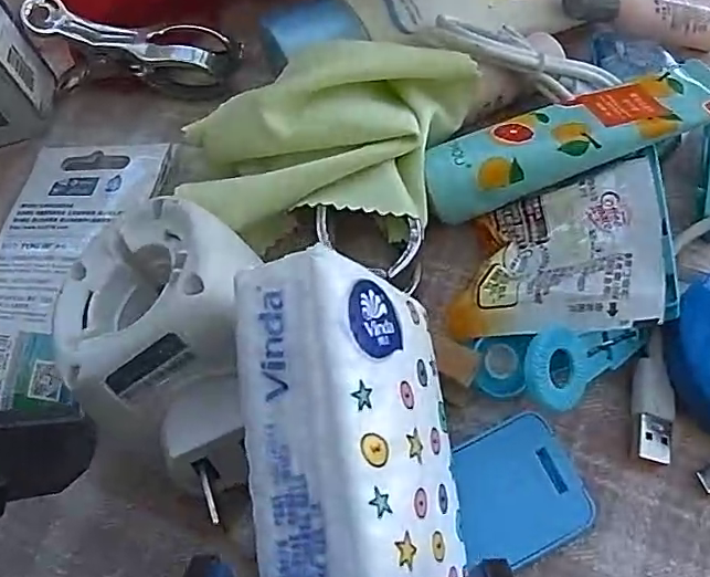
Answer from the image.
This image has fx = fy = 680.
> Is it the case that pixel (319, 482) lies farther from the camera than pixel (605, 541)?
No.
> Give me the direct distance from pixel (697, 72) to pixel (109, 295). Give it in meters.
0.193 m.
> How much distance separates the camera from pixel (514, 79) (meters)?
0.215 m.
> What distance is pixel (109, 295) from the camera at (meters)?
0.164 m.
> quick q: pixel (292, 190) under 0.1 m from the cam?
No.
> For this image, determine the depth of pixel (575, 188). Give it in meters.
0.190 m.
